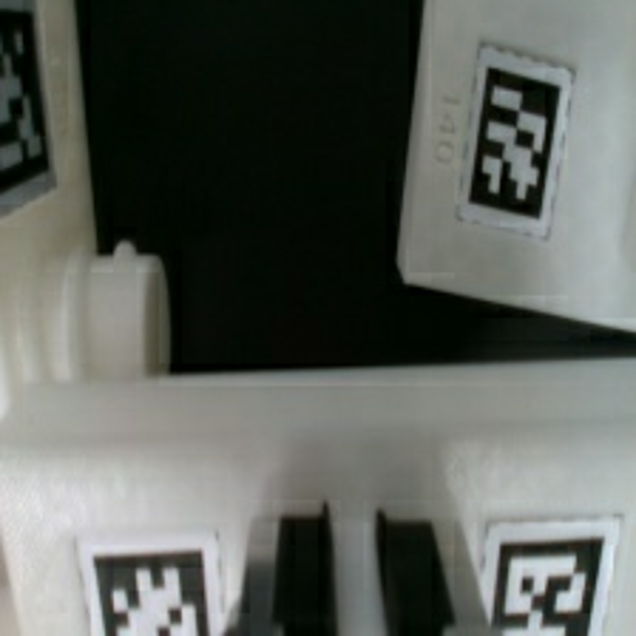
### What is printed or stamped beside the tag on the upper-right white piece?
The number 140 is beside the tag, to its left in the picture.

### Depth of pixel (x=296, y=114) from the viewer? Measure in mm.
127

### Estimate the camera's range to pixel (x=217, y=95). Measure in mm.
125

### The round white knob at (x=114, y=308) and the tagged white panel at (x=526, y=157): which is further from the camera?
tagged white panel

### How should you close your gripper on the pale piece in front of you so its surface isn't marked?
Slowly and with gentle force

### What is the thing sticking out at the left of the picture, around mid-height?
A white cylindrical, knob-like part

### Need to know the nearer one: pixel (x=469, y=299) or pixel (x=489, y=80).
pixel (x=489, y=80)

